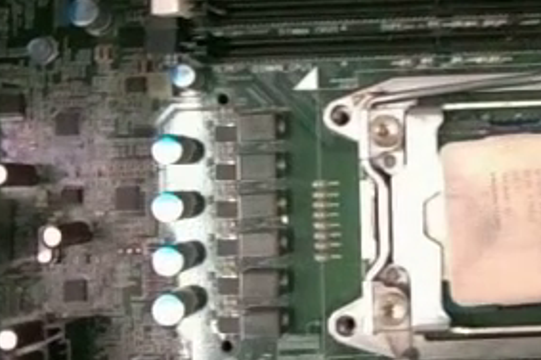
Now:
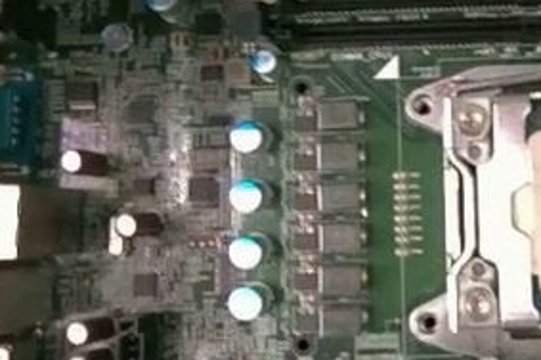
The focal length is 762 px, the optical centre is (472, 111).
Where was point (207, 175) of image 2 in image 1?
[133, 184]
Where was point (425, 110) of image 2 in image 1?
[343, 120]
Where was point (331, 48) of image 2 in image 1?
[252, 61]
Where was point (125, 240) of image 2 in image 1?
[52, 249]
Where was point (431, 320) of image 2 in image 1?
[350, 323]
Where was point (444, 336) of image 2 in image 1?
[361, 337]
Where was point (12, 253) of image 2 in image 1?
out of view
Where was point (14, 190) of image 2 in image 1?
out of view
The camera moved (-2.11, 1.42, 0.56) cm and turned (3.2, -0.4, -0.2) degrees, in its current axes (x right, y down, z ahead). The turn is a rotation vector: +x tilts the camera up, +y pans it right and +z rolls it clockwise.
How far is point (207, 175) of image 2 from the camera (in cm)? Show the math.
In image 1: (133, 184)
Lens distortion: small
With the camera's turn undone = (133, 184) rotated by (-3.2, 0.4, 0.2) degrees = (137, 226)
Shift in x = 137 - 207 = -70 px
Pixels from centre = 137 - 472 = -335 px
Depth = (focal length * move right - pixels from centre * move ahead) / shift = (762 * (-2.11) - (-335) * 0.56) / (-70) = (-1607.82 - (-187.6)) / (-70) = -1420.22 / (-70) = 20.3 cm
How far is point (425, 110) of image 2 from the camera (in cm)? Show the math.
In image 1: (343, 120)
Lens distortion: small
With the camera's turn undone = (343, 120) rotated by (-3.2, 0.4, 0.2) degrees = (348, 162)
Shift in x = 348 - 425 = -77 px
Pixels from centre = 348 - 472 = -124 px
Depth = (focal length * move right - pixels from centre * move ahead) / shift = (762 * (-2.11) - (-124) * 0.56) / (-77) = (-1607.82 - (-69.44)) / (-77) = -1538.38 / (-77) = 20.0 cm
